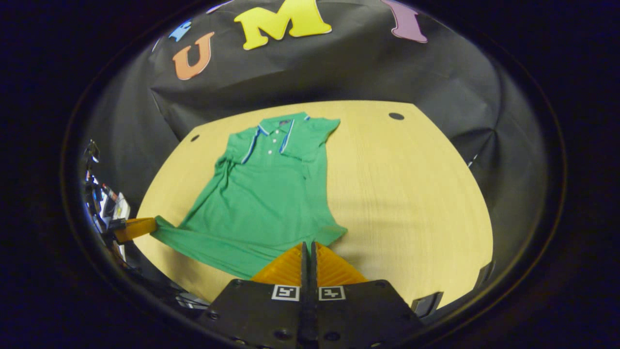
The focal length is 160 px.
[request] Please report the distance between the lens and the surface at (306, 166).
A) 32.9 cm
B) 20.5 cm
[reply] A
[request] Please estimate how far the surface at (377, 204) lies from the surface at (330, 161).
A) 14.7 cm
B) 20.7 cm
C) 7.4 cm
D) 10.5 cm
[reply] A
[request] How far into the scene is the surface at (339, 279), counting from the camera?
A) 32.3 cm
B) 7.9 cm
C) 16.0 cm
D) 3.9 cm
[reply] B
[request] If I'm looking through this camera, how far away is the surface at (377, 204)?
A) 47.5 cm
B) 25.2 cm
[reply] B
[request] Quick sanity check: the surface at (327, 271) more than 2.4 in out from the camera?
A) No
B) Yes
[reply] B
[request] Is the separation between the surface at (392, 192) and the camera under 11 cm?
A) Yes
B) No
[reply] B
